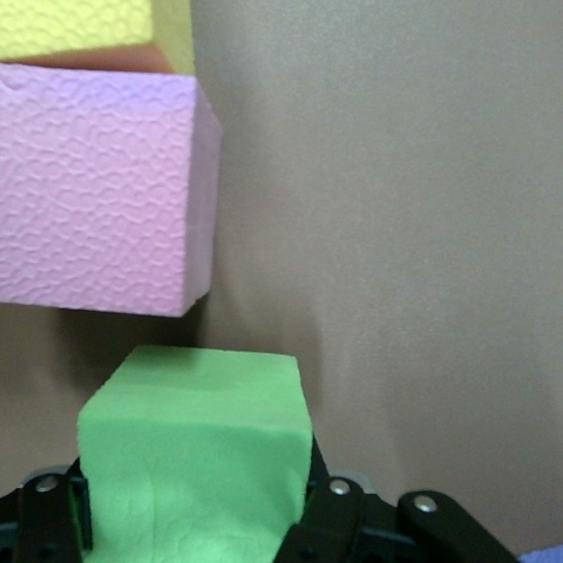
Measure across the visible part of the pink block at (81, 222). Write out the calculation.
True size ≈ 6.0 cm
Edge pixels: (76, 309), (91, 71)
Apparent size = √((91 − 76)² + (309 − 71)²) = 238 px
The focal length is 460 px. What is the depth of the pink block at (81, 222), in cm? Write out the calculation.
Depth = focal length × true size / apparent size = 460 × 6.0 / 238 = 11.6 cm
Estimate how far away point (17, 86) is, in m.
0.112
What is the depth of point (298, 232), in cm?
17.0
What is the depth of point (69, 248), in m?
0.118
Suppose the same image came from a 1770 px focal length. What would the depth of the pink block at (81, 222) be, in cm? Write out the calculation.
Depth = focal length × true size / apparent size = 1770 × 6.0 / 238 = 44.6 cm
